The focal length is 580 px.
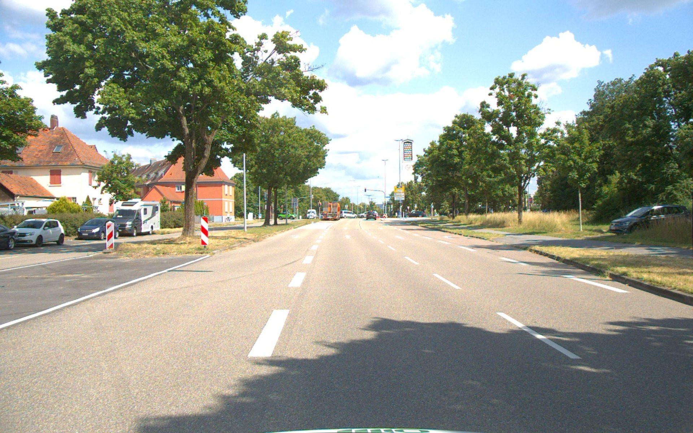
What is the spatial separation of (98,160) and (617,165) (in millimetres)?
55588

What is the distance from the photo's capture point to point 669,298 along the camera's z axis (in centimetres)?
1100

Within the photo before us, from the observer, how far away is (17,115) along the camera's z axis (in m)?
34.3

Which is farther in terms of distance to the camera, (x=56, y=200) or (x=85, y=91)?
(x=56, y=200)

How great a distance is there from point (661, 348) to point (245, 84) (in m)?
23.8

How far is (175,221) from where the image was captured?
64133 mm

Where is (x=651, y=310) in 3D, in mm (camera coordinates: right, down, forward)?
(4921, 1527, 9586)

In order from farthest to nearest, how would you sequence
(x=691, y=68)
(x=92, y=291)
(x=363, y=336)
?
1. (x=691, y=68)
2. (x=92, y=291)
3. (x=363, y=336)

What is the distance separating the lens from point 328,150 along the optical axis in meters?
65.6

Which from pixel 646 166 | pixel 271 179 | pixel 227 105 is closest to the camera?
pixel 227 105

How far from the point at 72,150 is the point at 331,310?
59237 mm

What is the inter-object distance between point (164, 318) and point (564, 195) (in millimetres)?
75571

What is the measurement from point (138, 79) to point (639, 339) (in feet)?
89.1

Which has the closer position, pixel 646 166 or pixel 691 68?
pixel 691 68

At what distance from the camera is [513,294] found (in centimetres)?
1127

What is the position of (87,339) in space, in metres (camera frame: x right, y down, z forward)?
(-3.16, 1.44, 6.95)

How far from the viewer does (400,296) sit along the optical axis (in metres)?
10.8

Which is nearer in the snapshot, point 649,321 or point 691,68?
point 649,321

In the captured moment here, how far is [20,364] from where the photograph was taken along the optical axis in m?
5.79

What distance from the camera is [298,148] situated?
56.9 meters

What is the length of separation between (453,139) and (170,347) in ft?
213

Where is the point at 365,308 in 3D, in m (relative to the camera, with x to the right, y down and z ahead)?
(0.22, 1.45, 9.32)

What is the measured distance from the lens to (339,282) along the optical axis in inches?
506
